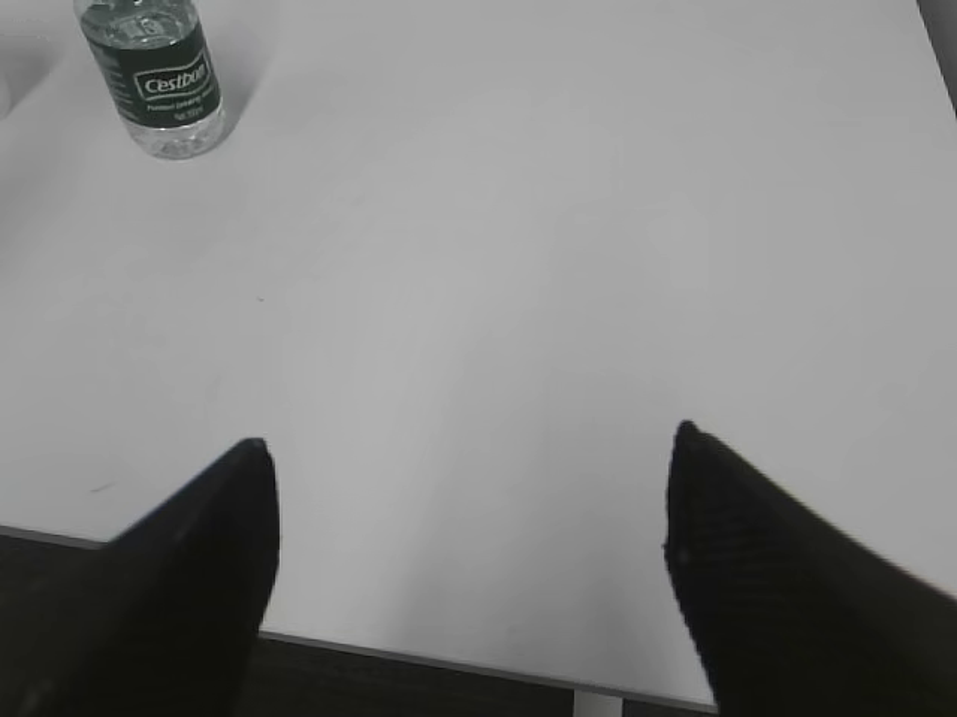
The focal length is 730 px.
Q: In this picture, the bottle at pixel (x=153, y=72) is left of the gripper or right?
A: Left
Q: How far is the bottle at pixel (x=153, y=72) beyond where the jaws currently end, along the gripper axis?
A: 0.335 meters
